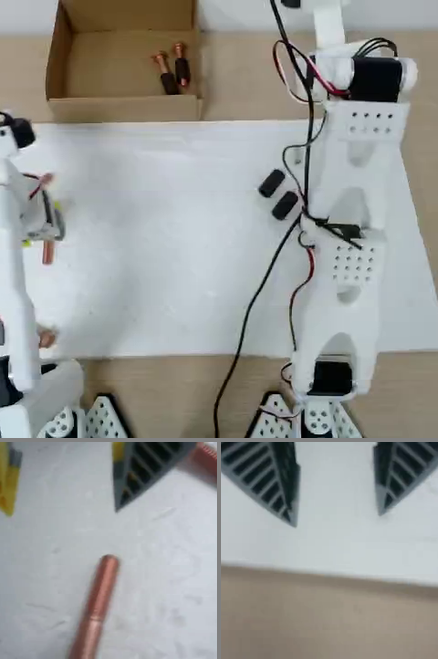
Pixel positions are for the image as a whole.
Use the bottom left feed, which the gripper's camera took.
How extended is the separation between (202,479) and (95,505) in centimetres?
8.9

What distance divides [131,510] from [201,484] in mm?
59

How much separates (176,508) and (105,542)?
0.067 m

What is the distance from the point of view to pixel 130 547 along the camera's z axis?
0.188 metres

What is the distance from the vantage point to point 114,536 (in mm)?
184

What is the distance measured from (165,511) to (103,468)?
6.3 centimetres

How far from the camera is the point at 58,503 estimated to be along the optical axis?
0.172 m

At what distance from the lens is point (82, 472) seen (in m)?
0.163

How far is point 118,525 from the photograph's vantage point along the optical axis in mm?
181

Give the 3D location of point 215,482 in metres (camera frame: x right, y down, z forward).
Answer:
(0.086, -0.055, 0.168)

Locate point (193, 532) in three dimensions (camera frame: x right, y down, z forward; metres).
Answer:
(0.075, -0.016, 0.184)

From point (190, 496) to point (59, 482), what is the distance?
0.108 metres

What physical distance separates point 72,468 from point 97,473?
20 mm

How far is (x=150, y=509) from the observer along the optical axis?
0.577 ft

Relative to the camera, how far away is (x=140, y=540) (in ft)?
0.610

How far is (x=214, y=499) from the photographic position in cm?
17.3

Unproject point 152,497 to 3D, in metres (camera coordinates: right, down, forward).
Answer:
(0.037, -0.044, 0.172)

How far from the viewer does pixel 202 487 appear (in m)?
0.169
